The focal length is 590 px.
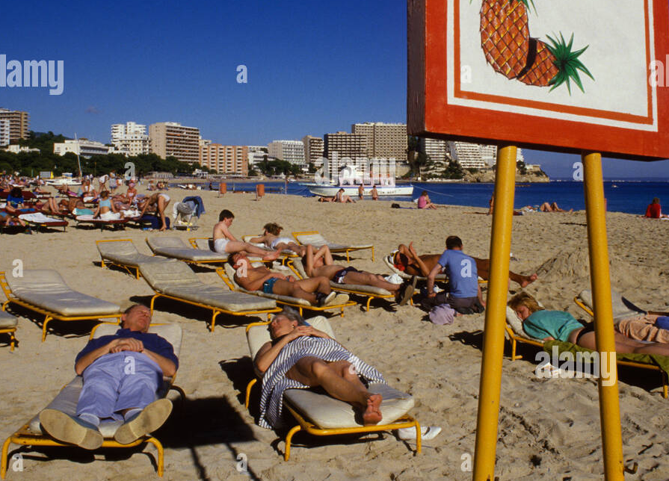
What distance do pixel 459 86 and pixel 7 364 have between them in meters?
5.68

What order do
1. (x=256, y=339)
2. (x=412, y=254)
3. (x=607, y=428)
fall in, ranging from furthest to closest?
(x=412, y=254)
(x=256, y=339)
(x=607, y=428)

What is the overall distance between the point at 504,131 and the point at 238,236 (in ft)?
49.0

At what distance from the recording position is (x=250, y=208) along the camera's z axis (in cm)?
2849

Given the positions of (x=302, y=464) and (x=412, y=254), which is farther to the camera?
(x=412, y=254)

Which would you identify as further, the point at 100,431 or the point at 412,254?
the point at 412,254

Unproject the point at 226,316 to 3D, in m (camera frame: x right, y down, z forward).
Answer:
(-1.46, 1.02, 8.11)

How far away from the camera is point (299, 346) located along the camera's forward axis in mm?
4527

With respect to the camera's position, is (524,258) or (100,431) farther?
(524,258)

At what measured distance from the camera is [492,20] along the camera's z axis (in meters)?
1.78

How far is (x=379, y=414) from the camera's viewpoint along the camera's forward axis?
3.86 meters

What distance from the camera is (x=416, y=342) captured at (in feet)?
21.9

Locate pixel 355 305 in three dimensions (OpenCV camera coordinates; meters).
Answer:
(0.30, 0.92, 8.36)

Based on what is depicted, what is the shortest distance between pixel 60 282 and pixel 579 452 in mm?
6681

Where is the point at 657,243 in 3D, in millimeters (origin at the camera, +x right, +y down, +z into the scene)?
(8665, 70, 15482)

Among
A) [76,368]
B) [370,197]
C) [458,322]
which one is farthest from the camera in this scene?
[370,197]

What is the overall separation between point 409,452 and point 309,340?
3.61 ft

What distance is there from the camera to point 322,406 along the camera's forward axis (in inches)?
158

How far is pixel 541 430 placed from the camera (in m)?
4.18

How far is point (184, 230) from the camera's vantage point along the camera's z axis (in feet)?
56.7

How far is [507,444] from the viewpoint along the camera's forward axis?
13.2 feet

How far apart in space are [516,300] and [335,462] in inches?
126

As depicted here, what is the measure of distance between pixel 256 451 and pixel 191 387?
1511mm
